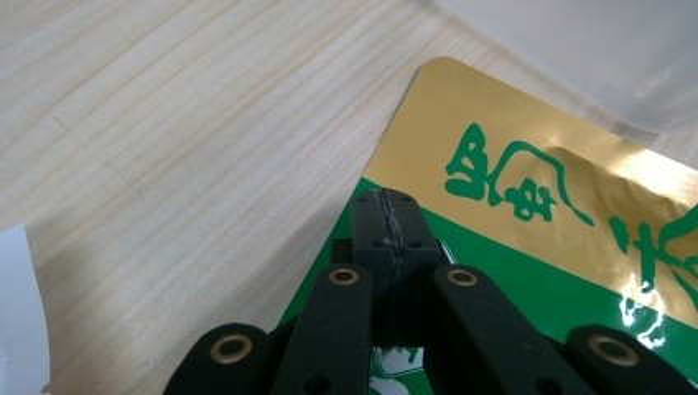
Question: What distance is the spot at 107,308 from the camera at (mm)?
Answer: It's about 102 mm away.

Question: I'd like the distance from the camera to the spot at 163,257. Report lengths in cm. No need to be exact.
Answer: Depth: 11 cm.

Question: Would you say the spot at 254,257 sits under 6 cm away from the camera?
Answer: Nope

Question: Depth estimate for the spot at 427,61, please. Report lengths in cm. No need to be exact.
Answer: Roughly 14 cm from the viewpoint.

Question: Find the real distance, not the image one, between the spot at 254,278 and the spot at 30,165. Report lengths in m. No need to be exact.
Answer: 0.08 m or so.

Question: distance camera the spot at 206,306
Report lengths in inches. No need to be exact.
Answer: Close to 4 in.

